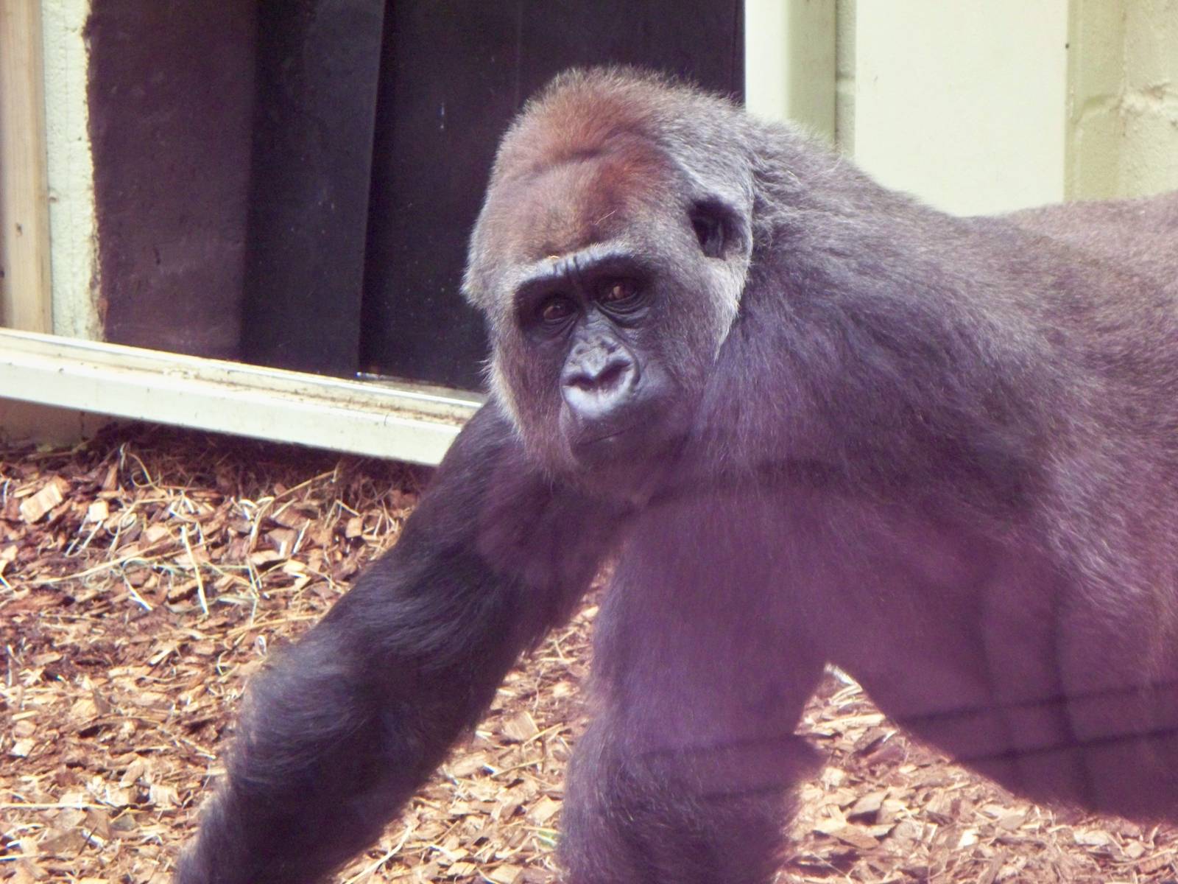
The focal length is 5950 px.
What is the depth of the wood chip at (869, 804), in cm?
609.0
